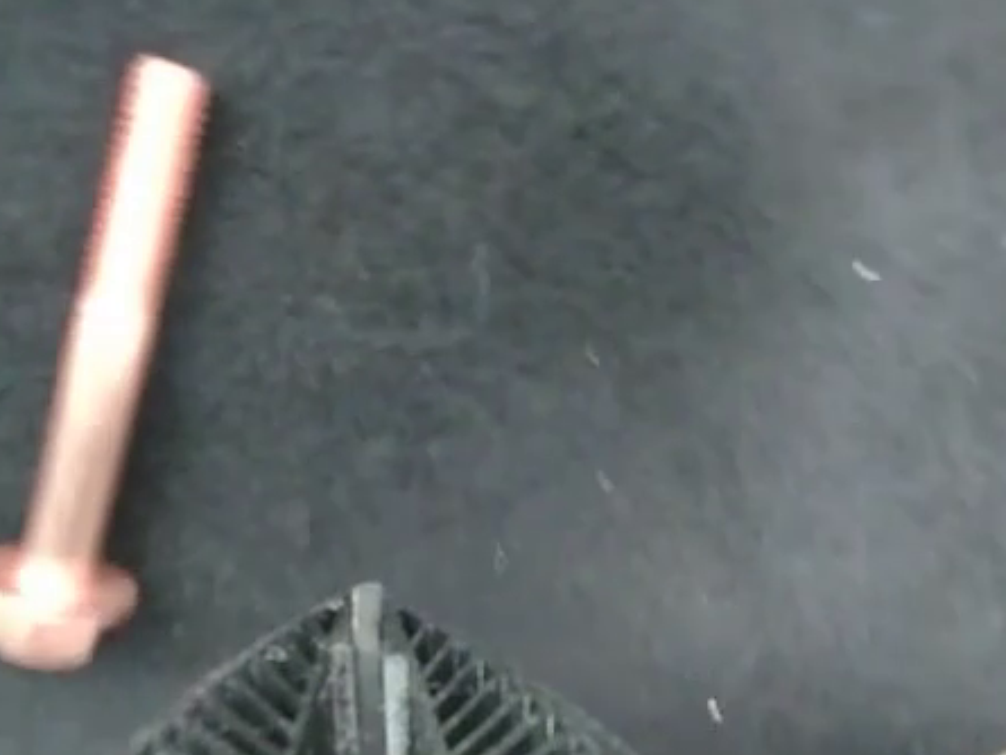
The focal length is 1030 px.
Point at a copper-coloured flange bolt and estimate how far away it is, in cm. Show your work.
Position in the image: (84, 385)
Edge pixels: (25, 667), (209, 88)
Apparent size = √((209 − 25)² + (667 − 88)²) = 608 px
Real size ≈ 7.8 cm
Depth = focal length × real size ÷ apparent size = 1030 × 7.8 ÷ 608 = 13.2 cm
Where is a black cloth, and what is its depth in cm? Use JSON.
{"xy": [783, 297], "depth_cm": 13.6}
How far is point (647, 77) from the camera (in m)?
0.126
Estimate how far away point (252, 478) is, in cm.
13.7
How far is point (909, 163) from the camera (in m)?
0.132
